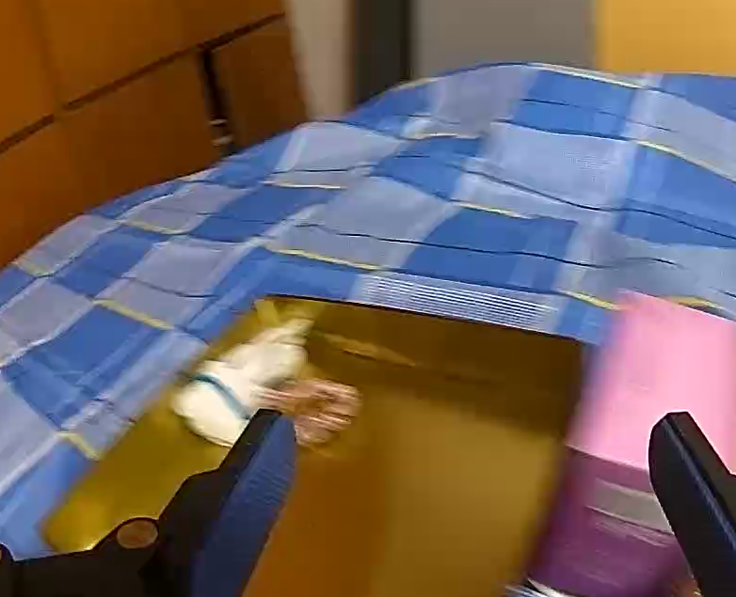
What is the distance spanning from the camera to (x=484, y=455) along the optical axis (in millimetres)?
355

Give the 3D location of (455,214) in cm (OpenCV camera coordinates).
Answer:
(9.6, -9.2, 63.1)

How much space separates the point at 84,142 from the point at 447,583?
1.051 meters

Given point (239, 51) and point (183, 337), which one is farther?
point (239, 51)

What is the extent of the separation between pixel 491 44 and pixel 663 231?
24.50 inches

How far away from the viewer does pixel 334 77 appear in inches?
60.82

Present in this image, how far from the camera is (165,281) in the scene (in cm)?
65.1

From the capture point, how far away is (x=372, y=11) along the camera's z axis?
46.30 inches

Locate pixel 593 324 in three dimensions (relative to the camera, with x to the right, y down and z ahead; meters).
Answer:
(0.177, 0.022, 0.434)

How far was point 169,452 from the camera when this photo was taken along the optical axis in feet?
1.334

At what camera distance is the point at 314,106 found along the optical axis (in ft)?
5.365

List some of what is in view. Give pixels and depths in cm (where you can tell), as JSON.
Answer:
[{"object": "tray", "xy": [401, 553], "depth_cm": 31.0}, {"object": "pink-purple box", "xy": [650, 431]}]

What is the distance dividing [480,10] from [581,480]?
101.0 centimetres

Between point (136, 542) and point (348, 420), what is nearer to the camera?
point (136, 542)

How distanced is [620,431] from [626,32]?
2.948 feet

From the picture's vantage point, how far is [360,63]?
1260 mm

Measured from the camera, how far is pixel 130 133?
1116 millimetres

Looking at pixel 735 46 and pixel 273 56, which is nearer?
pixel 735 46
